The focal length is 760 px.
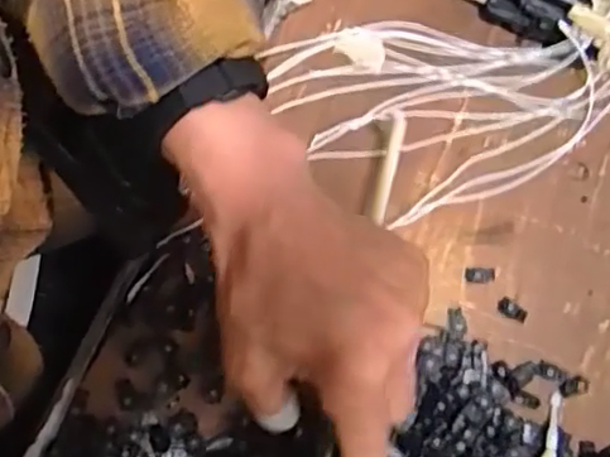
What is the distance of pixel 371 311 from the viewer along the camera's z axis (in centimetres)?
27.9

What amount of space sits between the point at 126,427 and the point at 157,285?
0.073 m

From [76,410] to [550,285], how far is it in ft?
0.840

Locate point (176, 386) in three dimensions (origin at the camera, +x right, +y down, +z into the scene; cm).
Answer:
(-6.6, 8.1, 39.2)

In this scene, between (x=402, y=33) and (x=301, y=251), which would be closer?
(x=301, y=251)

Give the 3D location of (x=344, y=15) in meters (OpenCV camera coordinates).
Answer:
(0.022, -0.120, 0.424)

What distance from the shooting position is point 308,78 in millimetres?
416

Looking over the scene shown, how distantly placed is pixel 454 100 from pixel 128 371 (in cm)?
22.9

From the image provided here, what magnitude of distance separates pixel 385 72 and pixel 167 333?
185 millimetres

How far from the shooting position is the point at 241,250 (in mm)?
286

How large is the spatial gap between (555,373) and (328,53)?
210 millimetres

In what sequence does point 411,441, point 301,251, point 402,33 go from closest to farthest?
point 301,251
point 411,441
point 402,33

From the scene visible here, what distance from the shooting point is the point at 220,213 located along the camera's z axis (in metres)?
0.282

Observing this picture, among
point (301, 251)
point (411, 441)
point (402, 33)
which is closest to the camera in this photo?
point (301, 251)

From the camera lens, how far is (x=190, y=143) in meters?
0.279

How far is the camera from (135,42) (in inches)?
10.59

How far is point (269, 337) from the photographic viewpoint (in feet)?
0.930

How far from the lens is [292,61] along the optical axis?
41.6 cm

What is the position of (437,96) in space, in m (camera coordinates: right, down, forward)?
(0.073, -0.073, 0.423)

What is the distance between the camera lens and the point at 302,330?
0.278 metres

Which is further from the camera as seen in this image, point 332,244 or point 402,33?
point 402,33

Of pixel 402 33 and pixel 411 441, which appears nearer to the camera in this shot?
pixel 411 441
